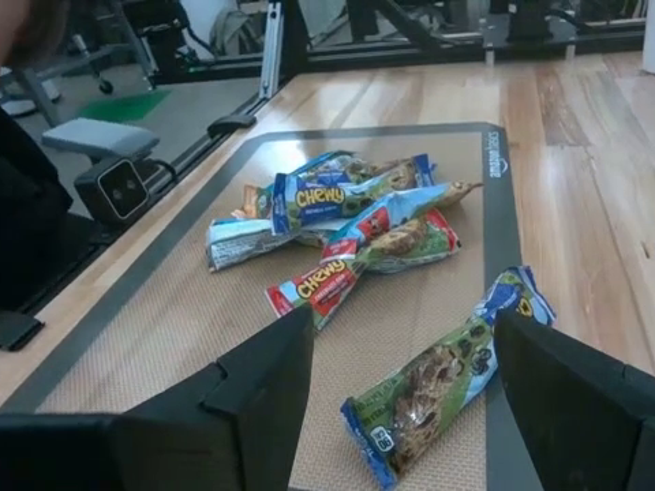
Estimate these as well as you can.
- the spot at (x=175, y=87) to the spot at (x=135, y=212) dist (millimetres): 458
- the spot at (x=614, y=49) to the spot at (x=10, y=207) dist (millimetres): 729
- the spot at (x=208, y=172) to the spot at (x=269, y=398) dist (millimetres): 439
- the spot at (x=175, y=87) observed depth (millimetres): 794
- z offset the spot at (x=299, y=454) from the spot at (x=269, y=398) (millimetres): 138
- depth reading for the spot at (x=10, y=207) (millimetres): 404
- depth of the spot at (x=614, y=49) (millimetres): 574
- the spot at (x=135, y=212) or the spot at (x=208, y=172) farther away: spot at (x=208, y=172)
